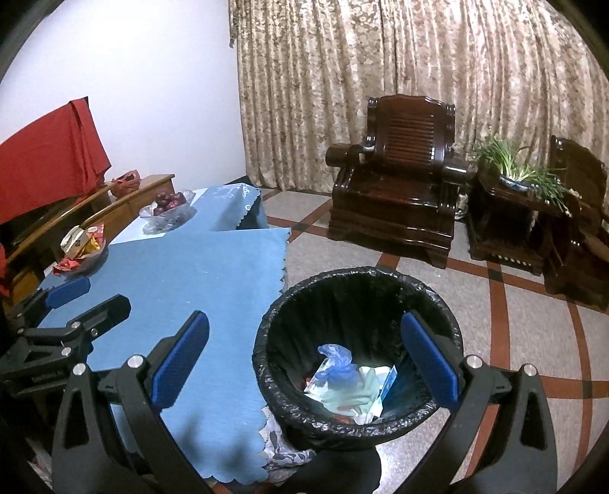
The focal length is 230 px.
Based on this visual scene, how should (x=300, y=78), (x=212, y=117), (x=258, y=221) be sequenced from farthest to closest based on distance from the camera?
(x=212, y=117) → (x=300, y=78) → (x=258, y=221)

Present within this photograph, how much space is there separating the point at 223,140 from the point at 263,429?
265.6 centimetres

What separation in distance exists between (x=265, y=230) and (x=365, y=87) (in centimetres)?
171.2

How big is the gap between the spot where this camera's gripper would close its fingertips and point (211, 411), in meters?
0.29

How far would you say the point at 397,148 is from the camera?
157.6cm

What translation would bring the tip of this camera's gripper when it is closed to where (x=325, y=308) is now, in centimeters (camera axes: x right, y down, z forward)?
(4.1, 9.1, 35.3)

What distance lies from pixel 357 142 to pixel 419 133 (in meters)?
0.63

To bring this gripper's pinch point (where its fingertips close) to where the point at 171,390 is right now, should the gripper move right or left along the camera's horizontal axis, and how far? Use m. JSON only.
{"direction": "left", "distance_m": 0.051}

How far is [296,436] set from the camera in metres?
0.28

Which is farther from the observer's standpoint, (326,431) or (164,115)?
(164,115)

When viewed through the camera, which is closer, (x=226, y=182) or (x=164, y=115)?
(x=164, y=115)

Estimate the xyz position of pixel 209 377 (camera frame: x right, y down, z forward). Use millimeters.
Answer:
(-160, 215, 321)

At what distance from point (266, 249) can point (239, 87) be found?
2.55 meters

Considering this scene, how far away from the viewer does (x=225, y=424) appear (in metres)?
0.25

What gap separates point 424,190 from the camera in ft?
4.42

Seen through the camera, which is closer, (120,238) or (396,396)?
(396,396)

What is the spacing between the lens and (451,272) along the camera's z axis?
3.840ft

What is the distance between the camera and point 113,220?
3.805 ft

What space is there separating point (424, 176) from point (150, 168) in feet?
7.45

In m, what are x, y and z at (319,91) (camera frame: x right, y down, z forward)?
(0.131, -1.504, 1.857)

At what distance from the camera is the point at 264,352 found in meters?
0.33

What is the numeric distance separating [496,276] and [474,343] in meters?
0.59

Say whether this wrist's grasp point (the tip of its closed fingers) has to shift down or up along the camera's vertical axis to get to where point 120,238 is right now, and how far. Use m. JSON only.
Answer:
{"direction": "up", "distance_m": 0.082}

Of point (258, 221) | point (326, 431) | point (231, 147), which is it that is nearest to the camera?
point (326, 431)

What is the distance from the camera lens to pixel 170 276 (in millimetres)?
560

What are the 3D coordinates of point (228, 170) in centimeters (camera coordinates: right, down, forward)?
(-88.3, -91.1, 248.9)

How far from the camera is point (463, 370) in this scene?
62 millimetres
